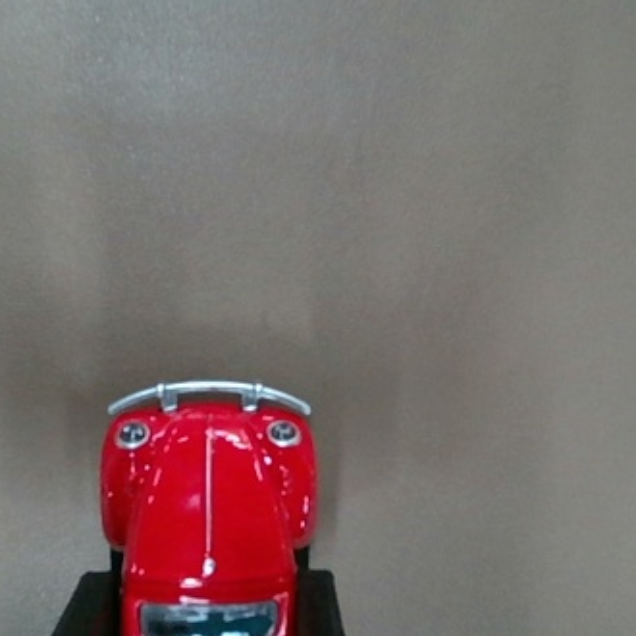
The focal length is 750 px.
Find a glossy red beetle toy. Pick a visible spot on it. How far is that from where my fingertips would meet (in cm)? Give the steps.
Where the fingertips would meet: pixel (207, 612), depth ≈ 16.4 cm
Glossy red beetle toy: pixel (207, 475), depth ≈ 13.8 cm
Forward = object depth − fingertip depth = 13.8 − 16.4 = -2.6 cm
Right of the fingertips ≈ 0.2 cm
Down from the fingertips ≈ -3.5 cm
Distance = √(forward² + right² + down²) = √((-2.6)² + 0.2² + (-3.5)²) = 4.4 cm
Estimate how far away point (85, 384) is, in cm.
16.7
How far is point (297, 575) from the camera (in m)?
0.154
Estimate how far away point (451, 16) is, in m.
0.161
